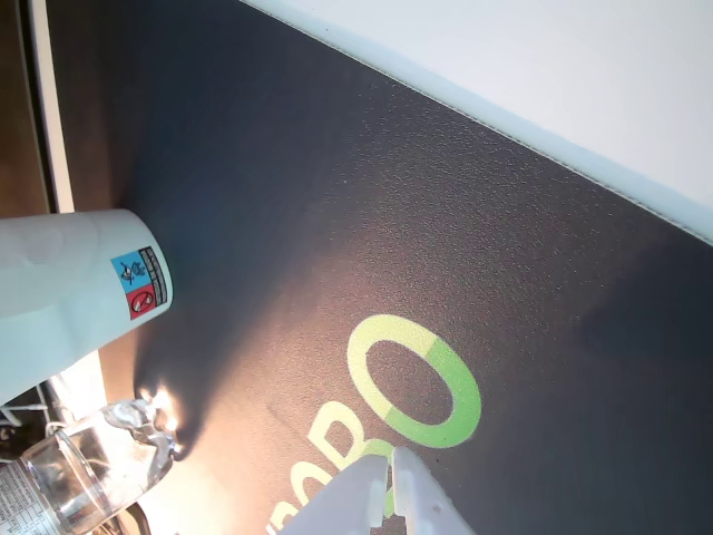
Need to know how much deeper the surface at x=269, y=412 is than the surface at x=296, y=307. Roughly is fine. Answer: 0.03 meters
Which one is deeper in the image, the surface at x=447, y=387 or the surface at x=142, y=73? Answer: the surface at x=142, y=73
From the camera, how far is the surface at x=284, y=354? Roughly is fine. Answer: 0.13 meters
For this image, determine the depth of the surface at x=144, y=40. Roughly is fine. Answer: 0.12 meters
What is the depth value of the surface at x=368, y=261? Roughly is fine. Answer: 0.10 meters
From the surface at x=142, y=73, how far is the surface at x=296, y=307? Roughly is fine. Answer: 0.10 meters
